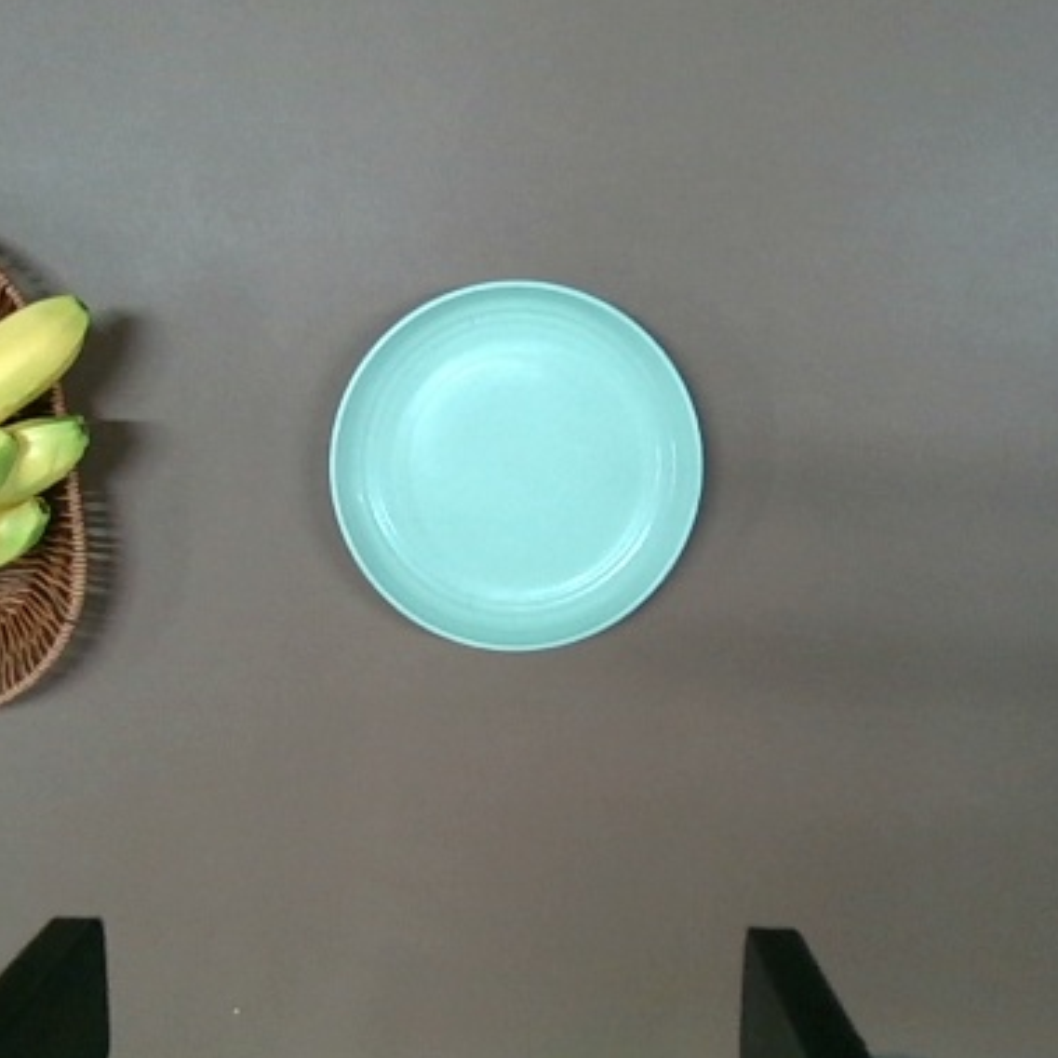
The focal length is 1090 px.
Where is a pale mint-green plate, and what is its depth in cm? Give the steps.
Location: (515, 442)
Endpoints: (330, 466), (702, 466)
Size in the image = 702 − 330 = 372 px
Real size ≈ 19.9 cm
Distance from the camera = focal length × real size ÷ size in the image = 1090 × 19.9 ÷ 372 = 58.3 cm
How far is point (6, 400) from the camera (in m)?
0.530
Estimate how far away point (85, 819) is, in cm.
66.3
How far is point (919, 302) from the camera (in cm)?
57.5
